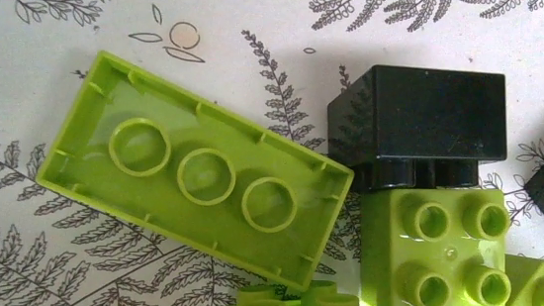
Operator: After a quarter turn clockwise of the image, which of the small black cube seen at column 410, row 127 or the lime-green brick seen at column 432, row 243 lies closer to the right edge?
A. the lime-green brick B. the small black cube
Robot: B
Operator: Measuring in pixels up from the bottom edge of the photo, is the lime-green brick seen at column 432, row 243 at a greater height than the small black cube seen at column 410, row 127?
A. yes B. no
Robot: B
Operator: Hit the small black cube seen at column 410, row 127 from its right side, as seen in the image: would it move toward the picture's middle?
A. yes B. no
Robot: A
